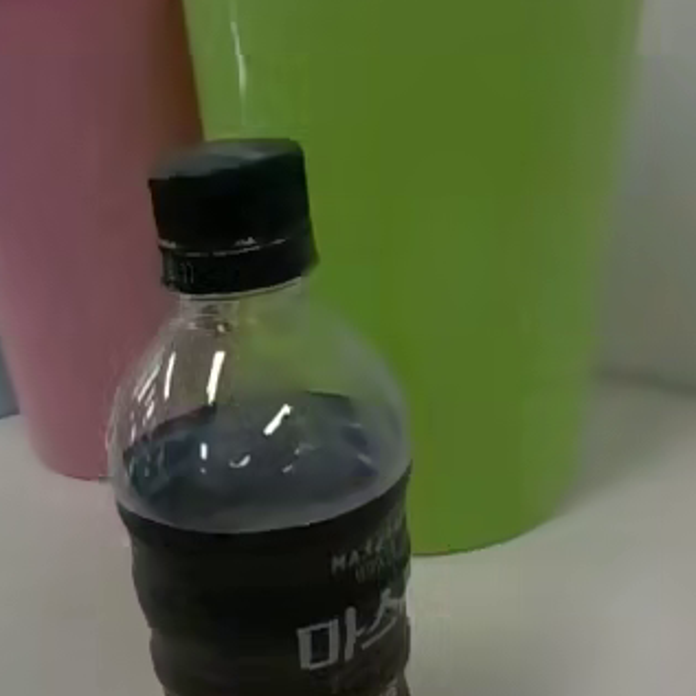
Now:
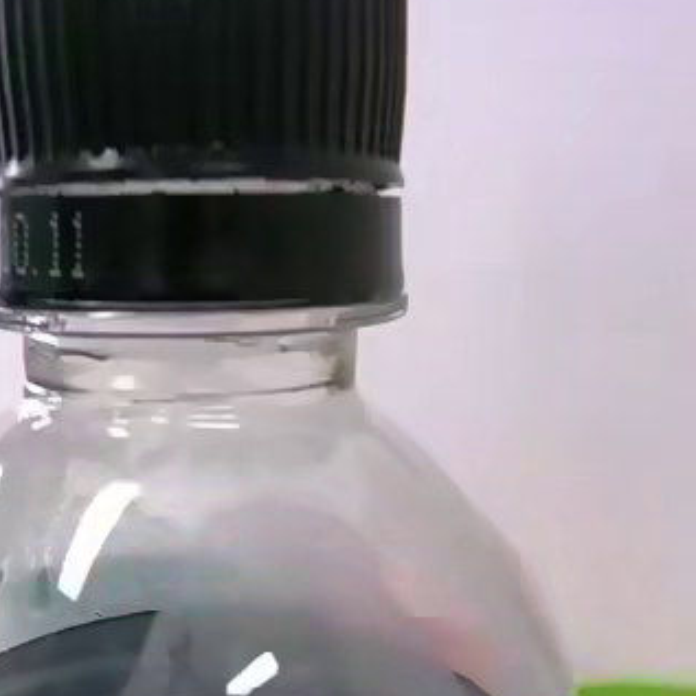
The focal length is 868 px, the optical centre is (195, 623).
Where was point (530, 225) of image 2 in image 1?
out of view
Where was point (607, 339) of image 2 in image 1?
out of view
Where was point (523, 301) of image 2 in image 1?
out of view
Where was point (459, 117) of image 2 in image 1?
out of view
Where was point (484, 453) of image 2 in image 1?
out of view
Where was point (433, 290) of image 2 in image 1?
out of view
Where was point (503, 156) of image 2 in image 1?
out of view
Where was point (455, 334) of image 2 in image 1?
out of view
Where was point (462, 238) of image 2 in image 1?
out of view
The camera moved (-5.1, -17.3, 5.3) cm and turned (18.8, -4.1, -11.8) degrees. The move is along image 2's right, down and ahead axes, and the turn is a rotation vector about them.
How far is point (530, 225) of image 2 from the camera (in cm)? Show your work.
In image 1: out of view, so can't triangulate
Estimated depth ≈ 47.4 cm
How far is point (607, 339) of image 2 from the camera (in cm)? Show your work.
In image 1: out of view, so can't triangulate
Estimated depth ≈ 45.6 cm
